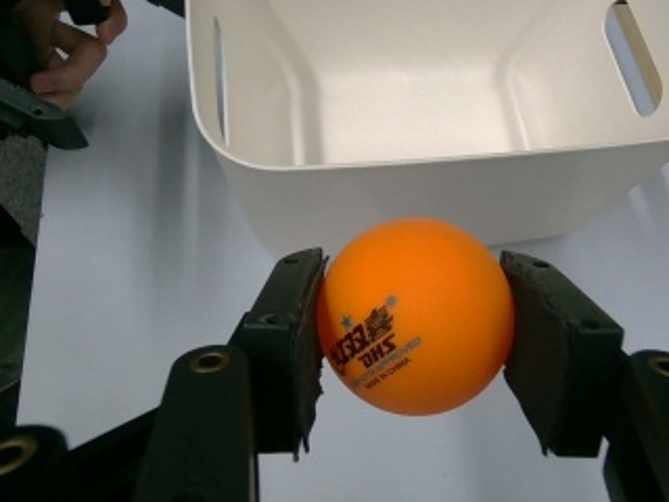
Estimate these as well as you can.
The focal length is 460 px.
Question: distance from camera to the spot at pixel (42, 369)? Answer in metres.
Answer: about 0.303 m

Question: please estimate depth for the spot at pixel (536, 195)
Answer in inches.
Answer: about 9.5 in

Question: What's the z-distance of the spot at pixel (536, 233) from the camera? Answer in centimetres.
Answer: about 31.3 cm

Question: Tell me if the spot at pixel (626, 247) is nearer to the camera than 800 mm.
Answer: yes

